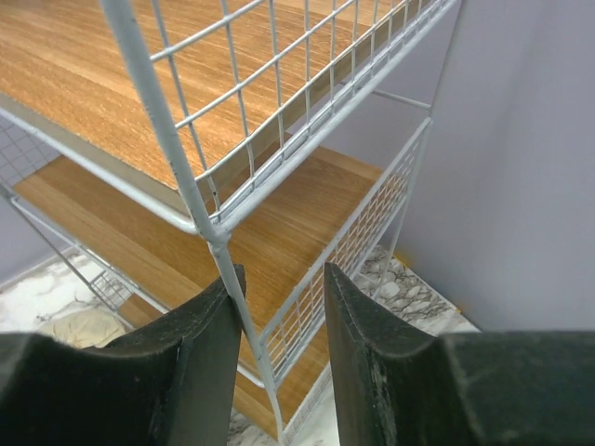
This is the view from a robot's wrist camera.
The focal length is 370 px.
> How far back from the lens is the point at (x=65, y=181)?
~32.1 cm.
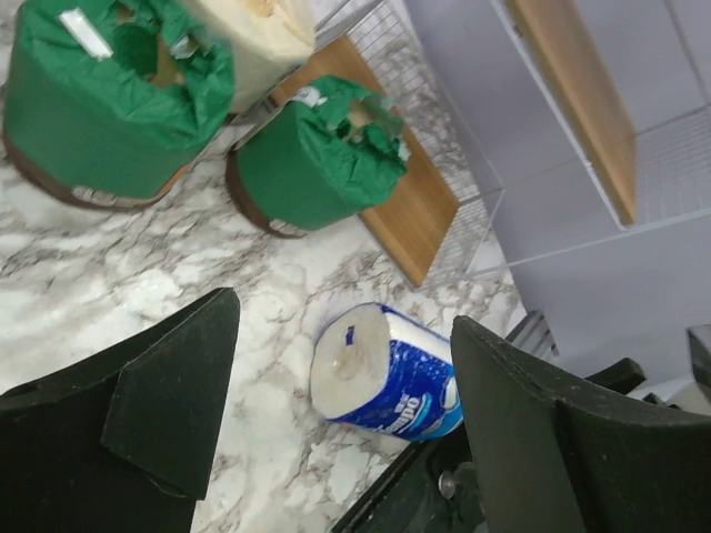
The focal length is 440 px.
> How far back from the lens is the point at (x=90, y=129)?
~24.0 cm.
